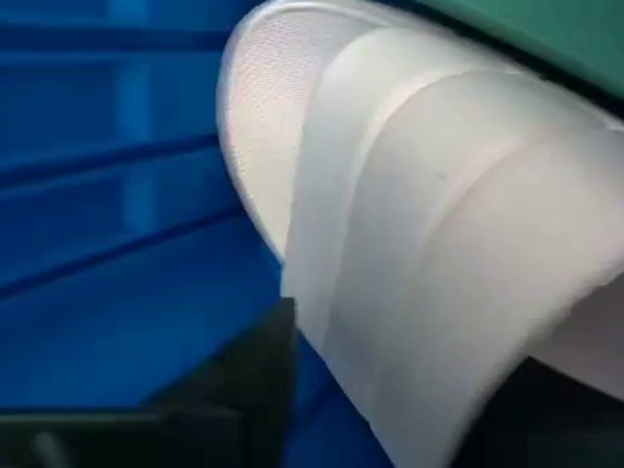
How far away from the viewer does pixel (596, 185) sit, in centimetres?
6.8
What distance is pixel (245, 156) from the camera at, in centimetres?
14.4
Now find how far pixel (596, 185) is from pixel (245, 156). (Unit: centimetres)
10.3
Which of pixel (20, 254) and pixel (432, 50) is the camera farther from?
pixel (20, 254)
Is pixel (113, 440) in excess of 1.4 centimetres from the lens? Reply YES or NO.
YES
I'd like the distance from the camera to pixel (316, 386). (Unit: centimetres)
14.7
